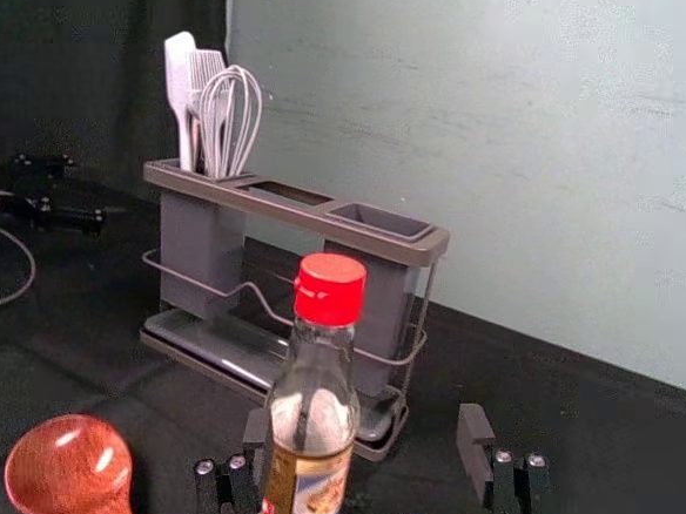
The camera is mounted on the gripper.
farther object (the point at x=542, y=372 | the bottle at x=315, y=421):
the point at x=542, y=372
viewer distance to the point at x=169, y=306:
0.449 metres
viewer distance to the point at x=403, y=469:
0.323 metres
measured depth of the point at x=489, y=379:
0.448 metres
the point at x=569, y=197 camera depth:
0.761 metres
